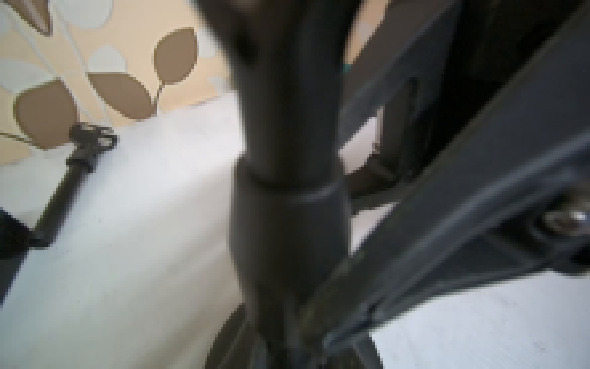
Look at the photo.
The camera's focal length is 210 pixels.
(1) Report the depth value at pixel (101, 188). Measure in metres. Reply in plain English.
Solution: 0.258 m or so.
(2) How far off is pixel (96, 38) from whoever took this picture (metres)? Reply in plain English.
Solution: It's roughly 0.324 m from the lens.
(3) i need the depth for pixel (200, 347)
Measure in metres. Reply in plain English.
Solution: 0.144 m from the camera.
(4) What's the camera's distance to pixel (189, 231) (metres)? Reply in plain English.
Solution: Roughly 0.213 m from the viewpoint.
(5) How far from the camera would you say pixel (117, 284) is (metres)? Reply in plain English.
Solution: 0.174 m.
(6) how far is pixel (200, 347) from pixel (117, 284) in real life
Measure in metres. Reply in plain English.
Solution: Around 0.094 m, point to point.
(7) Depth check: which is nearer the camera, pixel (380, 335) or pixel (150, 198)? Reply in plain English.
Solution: Pixel (380, 335) sits closer.
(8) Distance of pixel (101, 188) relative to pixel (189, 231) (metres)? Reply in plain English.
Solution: The distance is about 0.147 m.
